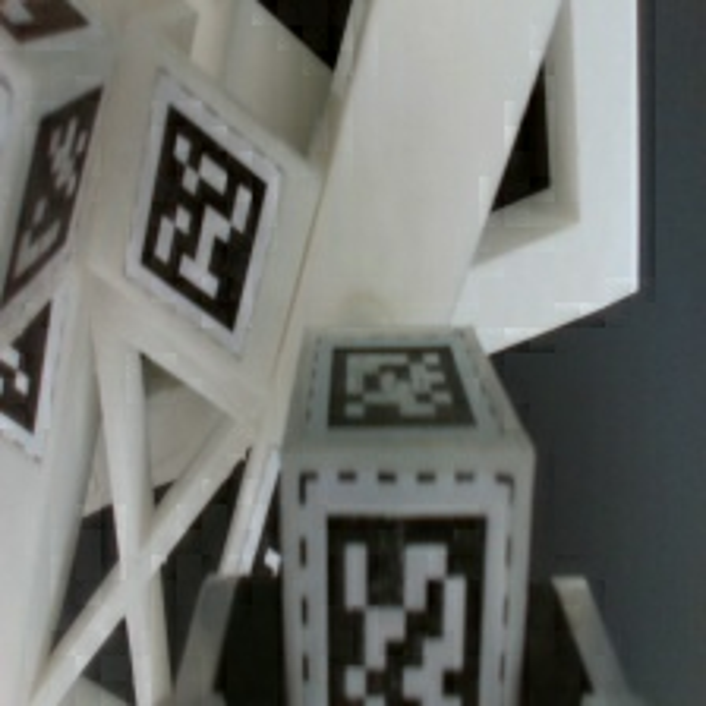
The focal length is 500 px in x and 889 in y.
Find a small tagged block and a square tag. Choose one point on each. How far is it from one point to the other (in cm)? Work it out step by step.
Small tagged block: at (408, 464), depth ≈ 6.0 cm
Square tag: at (206, 206), depth ≈ 10.2 cm
Gap in the image plane ≈ 4.4 cm
Depth gap = 10.2 − 6.0 = 4.2 cm
Total distance = √(gap in the image plane² + depth gap²) = √(4.4² + 4.2²) = 6.1 cm
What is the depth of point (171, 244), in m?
0.10
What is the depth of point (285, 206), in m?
0.10
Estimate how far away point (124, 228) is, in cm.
10.3
